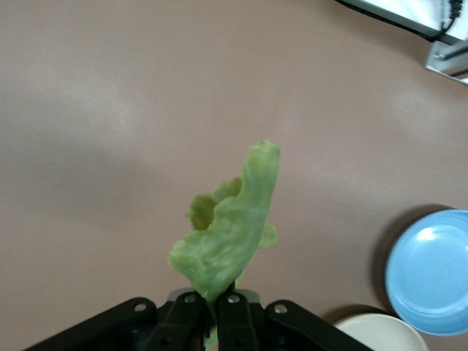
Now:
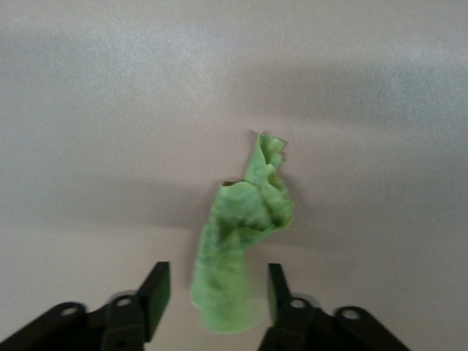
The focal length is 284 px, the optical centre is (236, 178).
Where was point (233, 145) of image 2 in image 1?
[131, 156]
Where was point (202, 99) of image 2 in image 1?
[120, 131]
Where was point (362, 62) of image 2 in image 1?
[194, 130]
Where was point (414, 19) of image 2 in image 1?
[216, 118]
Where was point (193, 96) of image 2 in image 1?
[116, 129]
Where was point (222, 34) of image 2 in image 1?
[135, 105]
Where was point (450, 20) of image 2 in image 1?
[229, 121]
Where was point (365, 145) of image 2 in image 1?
[194, 167]
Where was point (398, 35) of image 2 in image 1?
[210, 122]
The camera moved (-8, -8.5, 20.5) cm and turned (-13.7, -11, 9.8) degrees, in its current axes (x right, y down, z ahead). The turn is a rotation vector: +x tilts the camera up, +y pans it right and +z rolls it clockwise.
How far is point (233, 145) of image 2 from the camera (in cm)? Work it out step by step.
Match in image 1: (131, 156)
Lens distortion: small
Corrected for the turn = (131, 156) rotated by (13.7, 11, -9.8) degrees = (179, 102)
Disparity in x = 179 - 233 = -54 px
Pixels from centre = 179 - 236 = -57 px
Depth = (focal length * move right - pixels from centre * move ahead) / disparity = (284 * (-8) - (-57) * 20.5) / (-54) = (-2272 - (-1168.5)) / (-54) = -1103.5 / (-54) = 20.4 cm
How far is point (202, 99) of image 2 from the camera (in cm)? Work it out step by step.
Match in image 1: (120, 131)
Lens distortion: small
Corrected for the turn = (120, 131) rotated by (13.7, 11, -9.8) degrees = (163, 79)
Disparity in x = 163 - 202 = -39 px
Pixels from centre = 163 - 236 = -73 px
Depth = (focal length * move right - pixels from centre * move ahead) / disparity = (284 * (-8) - (-73) * 20.5) / (-39) = (-2272 - (-1496.5)) / (-39) = -775.5 / (-39) = 19.9 cm
